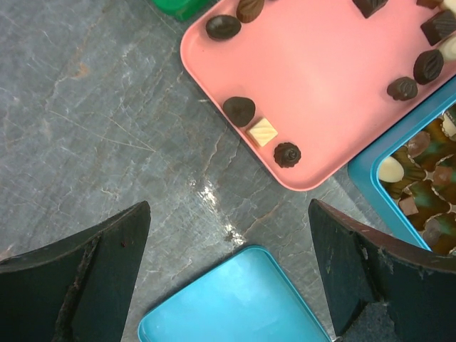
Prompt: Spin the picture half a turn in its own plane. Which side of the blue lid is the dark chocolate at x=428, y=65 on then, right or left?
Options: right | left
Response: left

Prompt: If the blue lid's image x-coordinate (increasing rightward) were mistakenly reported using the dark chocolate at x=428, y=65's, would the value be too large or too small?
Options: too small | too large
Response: too large

